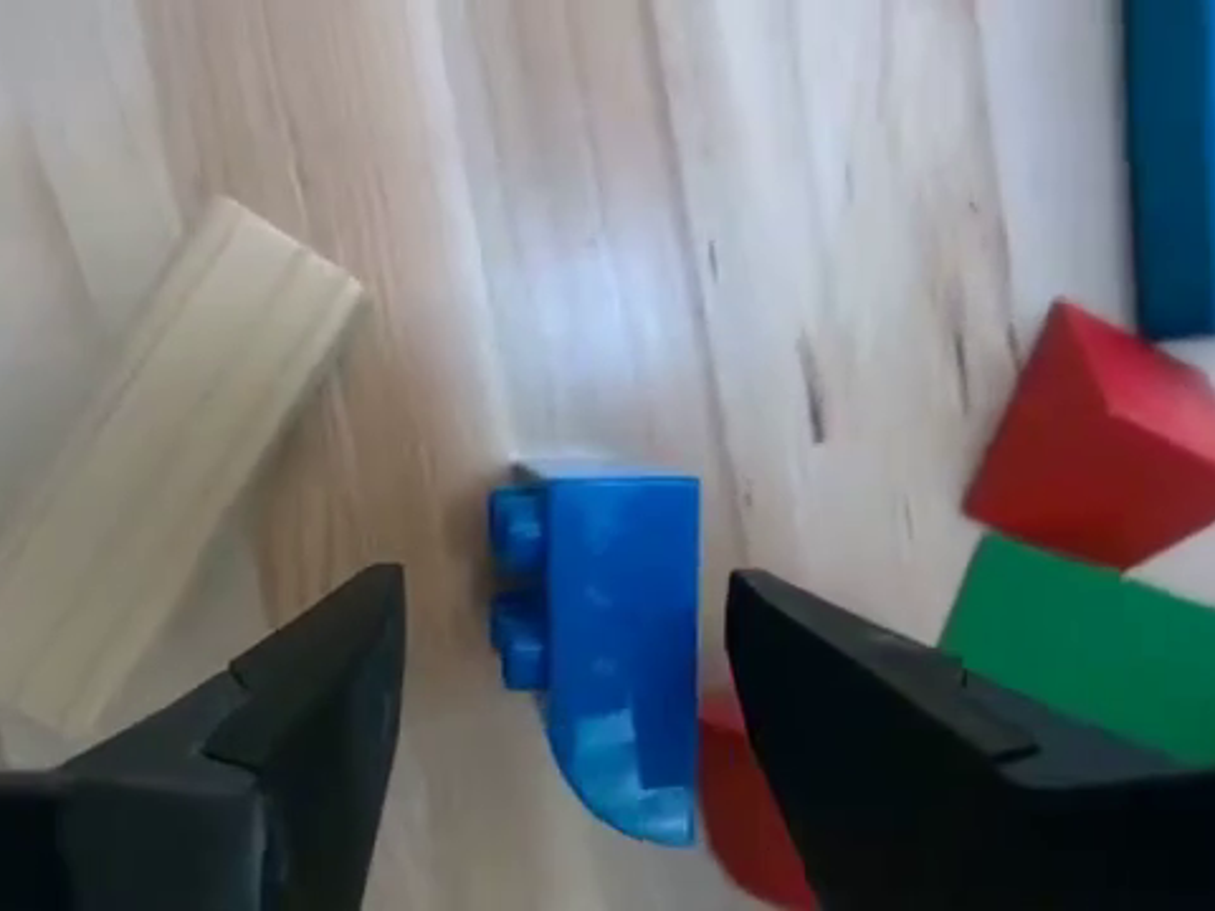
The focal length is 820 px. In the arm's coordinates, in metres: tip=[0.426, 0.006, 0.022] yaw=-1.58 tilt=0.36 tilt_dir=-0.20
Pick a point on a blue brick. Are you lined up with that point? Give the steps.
Blue brick: at (603, 638)
Going straight down, the gripper lands at: (571, 598)
Error right in the picture ≈ 0.002 m
Error up in the picture ≈ -0.003 m
Picture right, in the arm's axes = (cos(yaw), sin(yaw)) = (cos(-1.58), sin(-1.58)) = (-0.009, -1.000)
Picture up, in the arm's axes = (-sin(yaw), cos(yaw)) = (1.000, -0.009)
Move = error right * picture right + error up * picture up = 0.002 * (-0.009, -1.000) + (-0.003) * (1.000, -0.009) = (-0.003, -0.002) m
New position = tip + move = (0.426, 0.006) + (-0.003, -0.002) = (0.423, 0.004) m
Distance to move = sqrt((-0.003)^2 + (-0.002)^2) = 0.004 m
Lined up (within 0.02 m)? 0.004 < 0.02, so yes
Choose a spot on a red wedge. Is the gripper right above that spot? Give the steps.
Red wedge: at (1117, 433)
Going straight down, the gripper lands at: (571, 598)
Error right in the picture ≈ 0.083 m
Error up in the picture ≈ 0.023 m
Picture right, in the arm's axes = (cos(yaw), sin(yaw)) = (cos(-1.58), sin(-1.58)) = (-0.009, -1.000)
Picture up, in the arm's axes = (-sin(yaw), cos(yaw)) = (1.000, -0.009)
Move = error right * picture right + error up * picture up = 0.083 * (-0.009, -1.000) + 0.023 * (1.000, -0.009) = (0.022, -0.083) m
New position = tip + move = (0.426, 0.006) + (0.022, -0.083) = (0.448, -0.077) m
Distance to move = sqrt(0.022^2 + (-0.083)^2) = 0.086 m
Lined up (within 0.02 m)? 0.086 >= 0.02, so no
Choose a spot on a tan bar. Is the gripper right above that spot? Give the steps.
Tan bar: at (140, 456)
Going straight down, the gripper lands at: (571, 598)
Error right in the picture ≈ -0.058 m
Error up in the picture ≈ 0.018 m
Picture right, in the arm's axes = (cos(yaw), sin(yaw)) = (cos(-1.58), sin(-1.58)) = (-0.009, -1.000)
Picture up, in the arm's axes = (-sin(yaw), cos(yaw)) = (1.000, -0.009)
Move = error right * picture right + error up * picture up = -0.058 * (-0.009, -1.000) + 0.018 * (1.000, -0.009) = (0.019, 0.058) m
New position = tip + move = (0.426, 0.006) + (0.019, 0.058) = (0.445, 0.064) m
Distance to move = sqrt(0.019^2 + 0.058^2) = 0.061 m
Lined up (within 0.02 m)? 0.061 >= 0.02, so no
